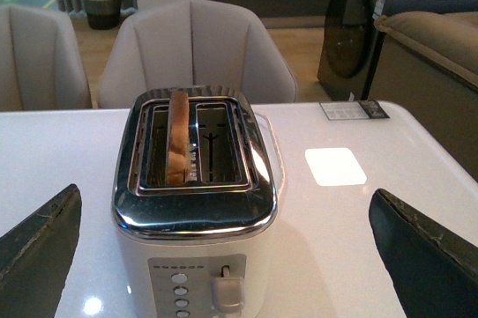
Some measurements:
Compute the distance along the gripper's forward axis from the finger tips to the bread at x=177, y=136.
About 0.212m.
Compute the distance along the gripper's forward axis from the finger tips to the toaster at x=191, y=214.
About 0.137m.
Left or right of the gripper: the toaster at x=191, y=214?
Left.
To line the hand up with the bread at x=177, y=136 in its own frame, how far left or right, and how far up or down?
0.026m left, 0.116m down.
